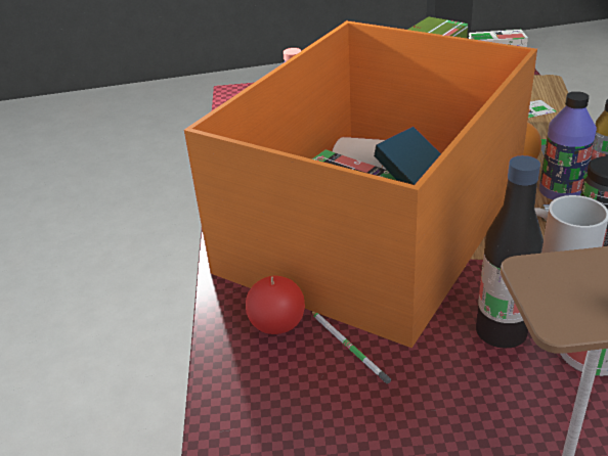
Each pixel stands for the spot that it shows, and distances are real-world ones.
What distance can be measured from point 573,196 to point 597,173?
5.7cm

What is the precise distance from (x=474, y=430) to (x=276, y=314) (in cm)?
25.1

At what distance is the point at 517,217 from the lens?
2.353 ft

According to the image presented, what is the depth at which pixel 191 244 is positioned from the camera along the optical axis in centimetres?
242.2

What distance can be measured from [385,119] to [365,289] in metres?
0.428

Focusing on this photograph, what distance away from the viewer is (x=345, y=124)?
3.848 ft

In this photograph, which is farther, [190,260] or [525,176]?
[190,260]

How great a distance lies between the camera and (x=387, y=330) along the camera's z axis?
32.44 inches

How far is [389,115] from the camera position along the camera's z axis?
113.8cm

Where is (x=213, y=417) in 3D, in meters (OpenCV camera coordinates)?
(-0.098, 0.205, 0.753)

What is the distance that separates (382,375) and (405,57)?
0.519 m

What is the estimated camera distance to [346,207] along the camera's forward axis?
753mm

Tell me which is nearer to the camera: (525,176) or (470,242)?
(525,176)

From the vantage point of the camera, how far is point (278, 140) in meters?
1.004

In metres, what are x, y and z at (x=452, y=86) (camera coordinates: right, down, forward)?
(0.225, -0.214, 1.050)

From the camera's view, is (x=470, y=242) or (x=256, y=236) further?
(x=470, y=242)

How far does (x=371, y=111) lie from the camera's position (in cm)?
115.5
